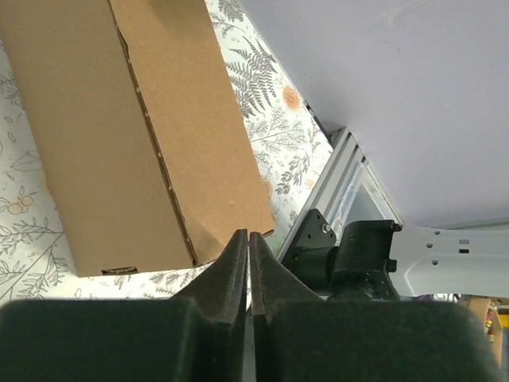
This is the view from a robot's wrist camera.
1. Is the box at (158, 189) positioned less than 3.1 centimetres from the arm's fingertips?
no
